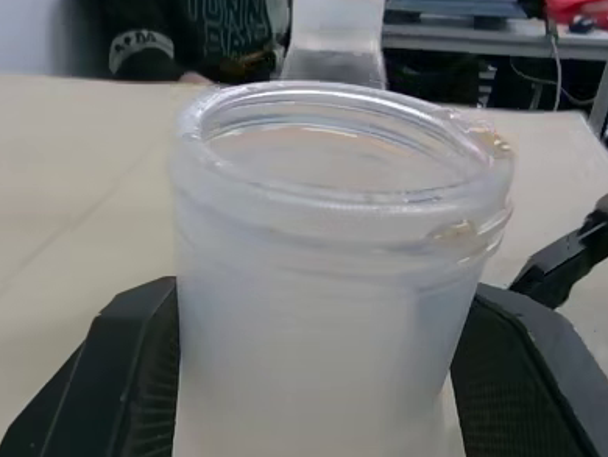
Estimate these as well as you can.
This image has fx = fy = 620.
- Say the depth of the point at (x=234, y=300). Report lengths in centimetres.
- 8.0 centimetres.
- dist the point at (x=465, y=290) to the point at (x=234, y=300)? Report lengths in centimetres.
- 3.0 centimetres.
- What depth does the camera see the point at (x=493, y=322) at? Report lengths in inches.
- 3.2 inches.
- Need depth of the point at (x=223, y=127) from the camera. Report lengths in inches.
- 3.8 inches.
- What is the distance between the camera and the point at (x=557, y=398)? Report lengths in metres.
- 0.065 metres.
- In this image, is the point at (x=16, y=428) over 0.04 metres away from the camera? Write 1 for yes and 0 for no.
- 1
